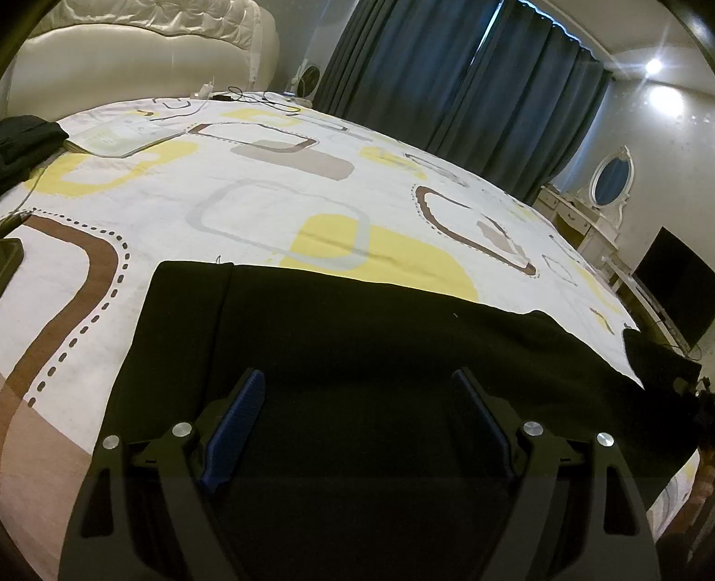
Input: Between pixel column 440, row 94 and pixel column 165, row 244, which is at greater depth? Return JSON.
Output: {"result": "pixel column 440, row 94"}
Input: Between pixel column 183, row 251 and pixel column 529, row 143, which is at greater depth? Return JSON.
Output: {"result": "pixel column 529, row 143"}
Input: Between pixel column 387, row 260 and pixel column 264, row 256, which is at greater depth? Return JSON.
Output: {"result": "pixel column 387, row 260"}
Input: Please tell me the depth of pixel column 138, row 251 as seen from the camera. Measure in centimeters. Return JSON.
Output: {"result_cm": 15.2}
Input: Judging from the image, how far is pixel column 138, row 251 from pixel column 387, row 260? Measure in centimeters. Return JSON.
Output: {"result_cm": 21.4}
